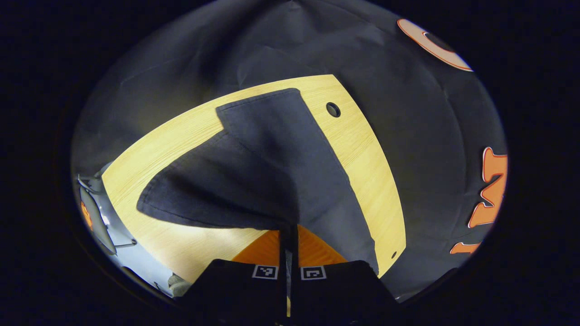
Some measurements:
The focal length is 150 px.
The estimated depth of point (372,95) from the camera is 0.409 m.
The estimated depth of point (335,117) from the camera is 0.425 m.
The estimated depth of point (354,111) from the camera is 0.481 m.
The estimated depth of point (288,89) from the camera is 0.340 m.
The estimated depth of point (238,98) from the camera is 0.272 m.
